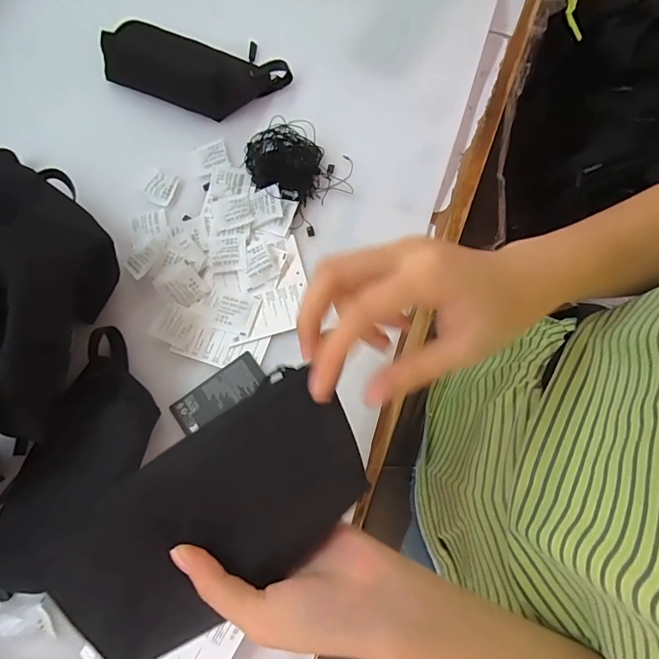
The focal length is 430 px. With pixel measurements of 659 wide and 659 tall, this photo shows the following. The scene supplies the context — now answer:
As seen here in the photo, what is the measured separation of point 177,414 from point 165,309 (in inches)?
4.03

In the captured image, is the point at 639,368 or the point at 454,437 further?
the point at 454,437

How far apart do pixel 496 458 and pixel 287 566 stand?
0.593 feet

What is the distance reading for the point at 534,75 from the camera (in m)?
0.751

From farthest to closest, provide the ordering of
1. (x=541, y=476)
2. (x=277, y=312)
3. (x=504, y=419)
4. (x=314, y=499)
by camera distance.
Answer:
(x=277, y=312)
(x=504, y=419)
(x=541, y=476)
(x=314, y=499)

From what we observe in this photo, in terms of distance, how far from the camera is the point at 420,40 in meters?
0.530

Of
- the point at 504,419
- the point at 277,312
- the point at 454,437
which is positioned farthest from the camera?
the point at 277,312

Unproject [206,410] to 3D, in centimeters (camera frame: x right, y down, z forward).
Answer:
(-11.3, 7.4, 39.3)

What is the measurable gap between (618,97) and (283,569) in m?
0.905

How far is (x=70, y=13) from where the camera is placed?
61.8 cm

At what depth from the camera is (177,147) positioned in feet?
1.562

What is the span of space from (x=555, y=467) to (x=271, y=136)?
39.5 cm

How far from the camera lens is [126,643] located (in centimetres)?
21.8

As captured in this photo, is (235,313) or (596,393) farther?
(235,313)

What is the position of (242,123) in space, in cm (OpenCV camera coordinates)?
(-9.7, -23.0, 47.7)

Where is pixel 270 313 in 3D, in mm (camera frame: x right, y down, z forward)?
(-58, -16, 420)

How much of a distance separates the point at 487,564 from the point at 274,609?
18.6cm

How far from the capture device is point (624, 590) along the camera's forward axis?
20.4cm

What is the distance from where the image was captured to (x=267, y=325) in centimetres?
41.6

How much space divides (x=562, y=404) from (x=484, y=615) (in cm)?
13.8

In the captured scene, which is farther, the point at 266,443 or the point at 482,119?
the point at 482,119

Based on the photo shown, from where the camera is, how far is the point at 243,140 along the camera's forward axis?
470 mm

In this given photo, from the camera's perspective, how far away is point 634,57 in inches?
28.58
